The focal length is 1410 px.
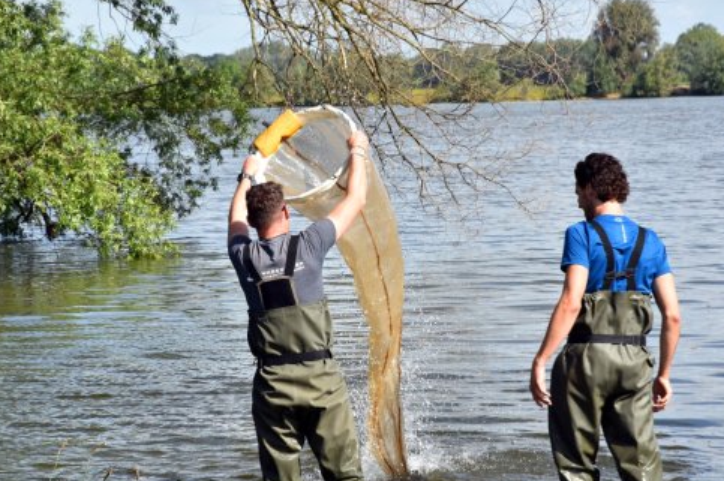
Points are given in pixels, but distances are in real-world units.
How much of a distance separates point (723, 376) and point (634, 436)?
242 inches

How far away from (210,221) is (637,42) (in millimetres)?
23764

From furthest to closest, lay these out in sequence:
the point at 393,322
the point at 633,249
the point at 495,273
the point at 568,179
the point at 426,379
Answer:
the point at 568,179, the point at 495,273, the point at 426,379, the point at 393,322, the point at 633,249

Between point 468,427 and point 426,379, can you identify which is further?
point 426,379

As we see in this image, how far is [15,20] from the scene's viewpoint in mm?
19675

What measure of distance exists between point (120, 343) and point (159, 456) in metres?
6.06

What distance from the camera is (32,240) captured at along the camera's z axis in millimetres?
30759

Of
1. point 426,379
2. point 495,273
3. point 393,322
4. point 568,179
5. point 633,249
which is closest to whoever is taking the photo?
point 633,249

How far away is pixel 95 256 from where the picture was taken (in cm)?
2727

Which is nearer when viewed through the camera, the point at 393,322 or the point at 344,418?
the point at 344,418

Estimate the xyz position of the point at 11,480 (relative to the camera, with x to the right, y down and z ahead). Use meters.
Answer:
(-2.47, 1.69, 9.85)

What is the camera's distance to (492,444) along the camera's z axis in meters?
11.2

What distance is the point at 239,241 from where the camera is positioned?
779 centimetres

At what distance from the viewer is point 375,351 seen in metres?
9.85

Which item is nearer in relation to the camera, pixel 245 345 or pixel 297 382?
pixel 297 382

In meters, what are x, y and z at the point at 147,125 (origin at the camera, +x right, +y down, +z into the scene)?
(-4.01, -2.16, 26.31)

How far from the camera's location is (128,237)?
83.7 ft

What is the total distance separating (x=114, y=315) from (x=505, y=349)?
6.17 m

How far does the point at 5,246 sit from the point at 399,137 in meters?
18.1

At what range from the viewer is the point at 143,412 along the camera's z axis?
40.9 feet

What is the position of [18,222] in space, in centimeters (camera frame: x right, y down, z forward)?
(-723, -38, 2951)

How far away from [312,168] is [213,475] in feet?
7.81

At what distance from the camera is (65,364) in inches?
594
